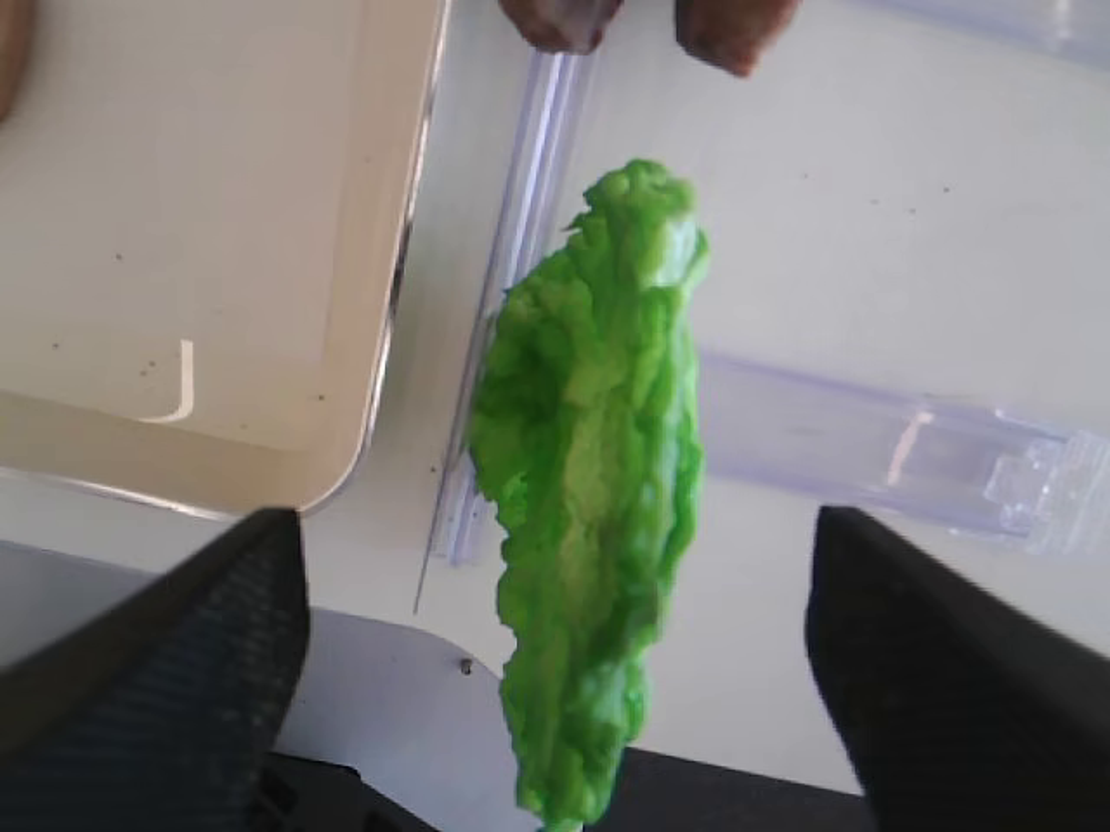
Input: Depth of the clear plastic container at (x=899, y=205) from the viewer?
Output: Measured from the camera, the clear plastic container at (x=899, y=205) is 0.22m away.
